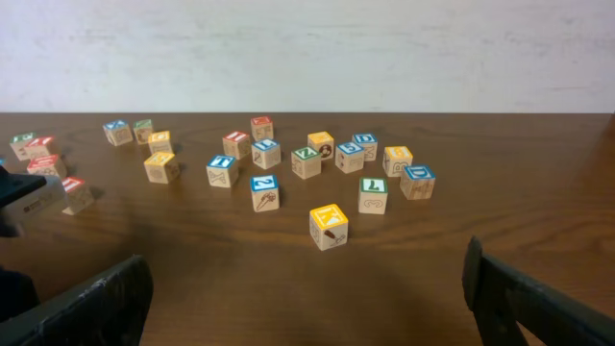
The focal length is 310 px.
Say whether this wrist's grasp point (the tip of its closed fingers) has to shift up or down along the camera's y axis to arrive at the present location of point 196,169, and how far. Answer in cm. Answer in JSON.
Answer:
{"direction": "up", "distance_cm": 3.8}

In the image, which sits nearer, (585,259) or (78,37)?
(585,259)

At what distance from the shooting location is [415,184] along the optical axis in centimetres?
37.0

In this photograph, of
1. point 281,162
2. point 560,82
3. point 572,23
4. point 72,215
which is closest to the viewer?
point 72,215

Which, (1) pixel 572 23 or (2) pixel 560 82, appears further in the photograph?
(2) pixel 560 82

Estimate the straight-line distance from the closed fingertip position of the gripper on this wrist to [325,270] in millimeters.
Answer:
210

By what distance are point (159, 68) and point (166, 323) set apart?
0.481m

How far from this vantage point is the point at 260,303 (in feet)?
0.874

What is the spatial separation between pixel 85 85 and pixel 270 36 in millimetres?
376

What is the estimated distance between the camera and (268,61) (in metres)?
0.565

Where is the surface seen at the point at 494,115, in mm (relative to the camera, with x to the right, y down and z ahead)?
(366, -108, 597)

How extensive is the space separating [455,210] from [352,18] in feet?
1.167

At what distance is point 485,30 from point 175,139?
560mm

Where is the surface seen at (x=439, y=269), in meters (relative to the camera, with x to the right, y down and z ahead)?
(0.128, 0.093, 0.294)

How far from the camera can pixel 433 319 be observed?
0.252 metres

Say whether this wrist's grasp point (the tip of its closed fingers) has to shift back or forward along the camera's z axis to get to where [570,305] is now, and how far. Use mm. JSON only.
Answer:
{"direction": "back", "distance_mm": 31}

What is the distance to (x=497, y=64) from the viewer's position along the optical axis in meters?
0.559

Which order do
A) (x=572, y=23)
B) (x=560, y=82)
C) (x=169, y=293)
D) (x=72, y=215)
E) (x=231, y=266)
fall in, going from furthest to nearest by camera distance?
(x=560, y=82), (x=572, y=23), (x=72, y=215), (x=231, y=266), (x=169, y=293)

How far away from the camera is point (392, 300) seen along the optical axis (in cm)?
26.8

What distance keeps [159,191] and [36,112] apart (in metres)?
0.455

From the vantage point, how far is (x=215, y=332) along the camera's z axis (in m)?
0.246

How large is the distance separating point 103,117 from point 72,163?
0.576 ft

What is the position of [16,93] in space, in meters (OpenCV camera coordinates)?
(-0.570, -0.155, 0.613)

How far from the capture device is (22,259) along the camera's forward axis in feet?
1.015

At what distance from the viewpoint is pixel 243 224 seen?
0.349 metres

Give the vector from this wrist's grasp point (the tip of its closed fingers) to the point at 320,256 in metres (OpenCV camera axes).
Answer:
(0.016, 0.049, 0.215)

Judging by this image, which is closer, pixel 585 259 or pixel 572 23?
pixel 585 259
